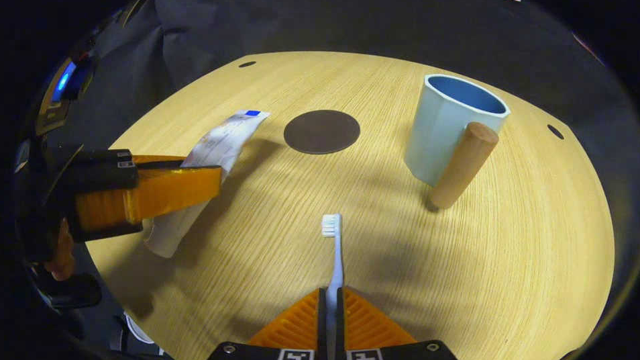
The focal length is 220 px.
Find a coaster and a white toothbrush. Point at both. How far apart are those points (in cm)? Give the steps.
Coaster: at (321, 131), depth ≈ 24.4 cm
White toothbrush: at (339, 269), depth ≈ 14.9 cm
Difference across the image ≈ 15.0 cm
Depth difference = 24.4 − 14.9 = 9.5 cm
Distance = √(difference across the image² + depth difference²) = √(15.0² + 9.5²) = 17.8 cm
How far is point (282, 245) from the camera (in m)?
0.17
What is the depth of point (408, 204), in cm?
18.0
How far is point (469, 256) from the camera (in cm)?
14.8
